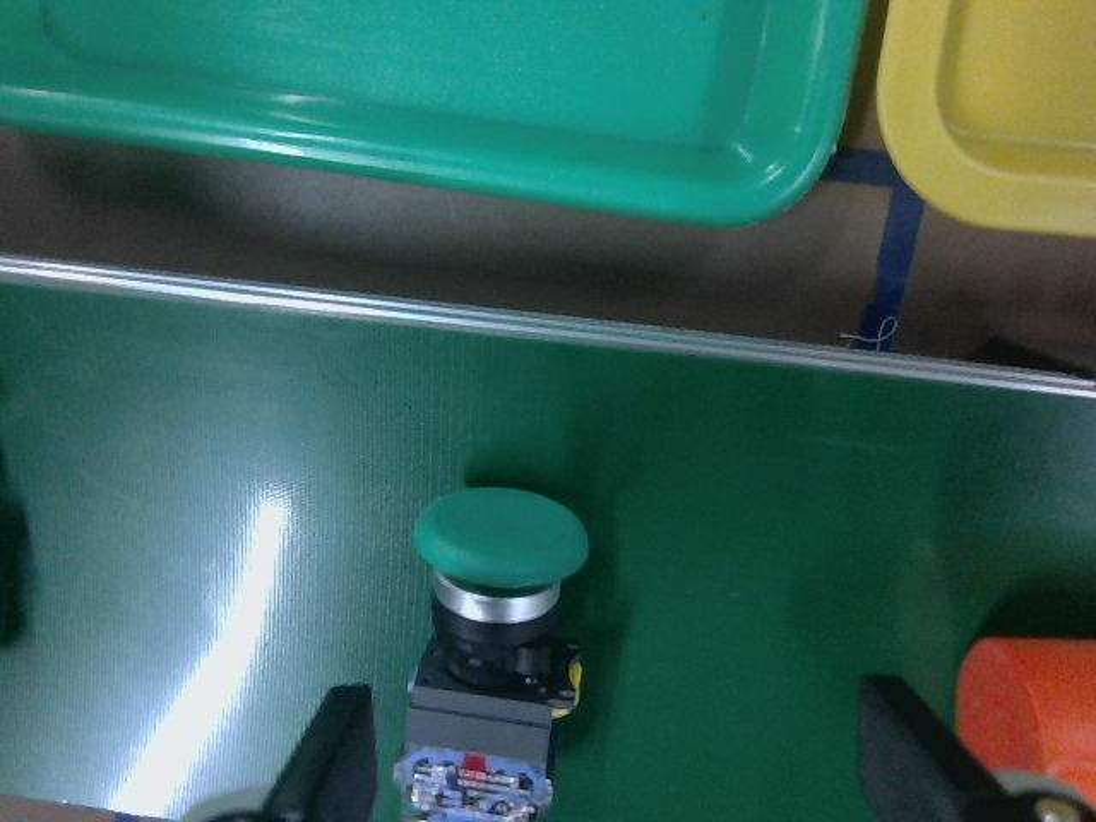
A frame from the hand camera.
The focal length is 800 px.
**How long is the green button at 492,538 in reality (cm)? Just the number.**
3.7

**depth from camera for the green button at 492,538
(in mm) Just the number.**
170

